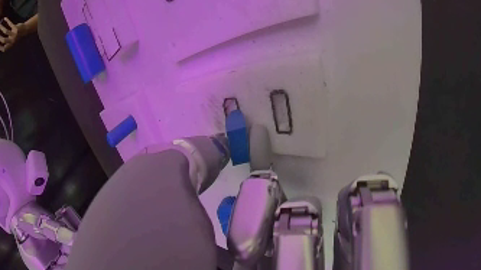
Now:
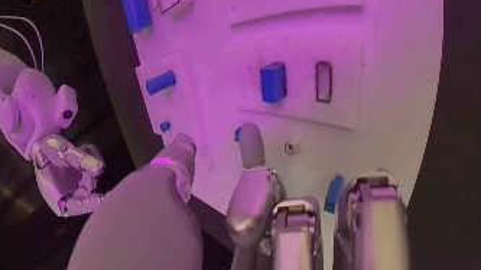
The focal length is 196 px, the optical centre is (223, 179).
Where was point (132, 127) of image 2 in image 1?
[110, 166]
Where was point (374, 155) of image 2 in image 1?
[350, 178]
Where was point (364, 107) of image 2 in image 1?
[332, 130]
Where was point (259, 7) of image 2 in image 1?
[199, 40]
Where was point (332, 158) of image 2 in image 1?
[305, 185]
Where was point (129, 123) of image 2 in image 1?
[106, 162]
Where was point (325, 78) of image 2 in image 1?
[283, 107]
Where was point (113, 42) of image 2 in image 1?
[77, 87]
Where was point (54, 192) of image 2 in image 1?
[38, 265]
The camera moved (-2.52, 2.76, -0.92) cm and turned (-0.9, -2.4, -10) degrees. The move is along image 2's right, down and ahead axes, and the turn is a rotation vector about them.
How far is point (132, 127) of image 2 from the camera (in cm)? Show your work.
Match in image 1: (110, 166)
Lens distortion: too large to triangulate
Depth: about 50.7 cm
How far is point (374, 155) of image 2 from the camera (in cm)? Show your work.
Match in image 1: (350, 178)
Lens distortion: too large to triangulate
Depth: about 12.3 cm
